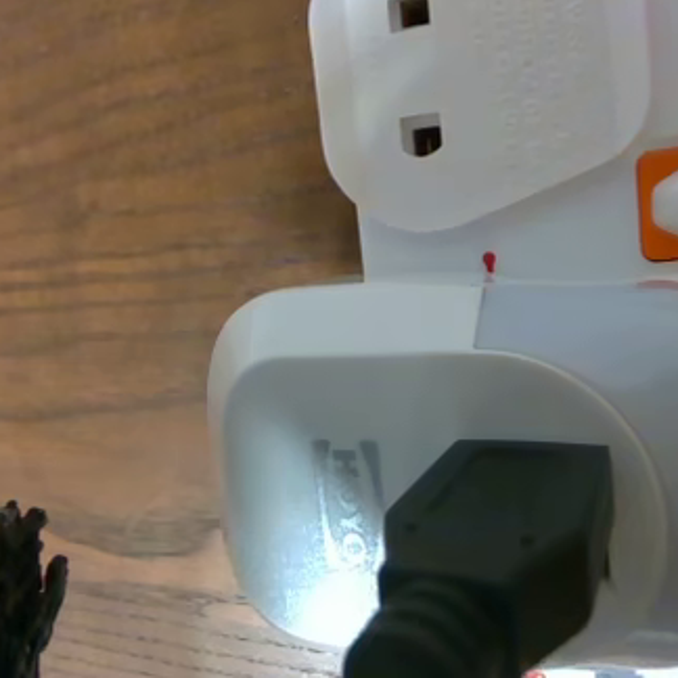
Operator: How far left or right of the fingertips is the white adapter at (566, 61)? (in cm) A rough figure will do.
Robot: I'd say 3 centimetres to the right.
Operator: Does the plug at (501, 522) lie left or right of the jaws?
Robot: Right, I think.
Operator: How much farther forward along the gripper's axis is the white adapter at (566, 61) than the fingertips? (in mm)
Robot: 26 millimetres ahead.
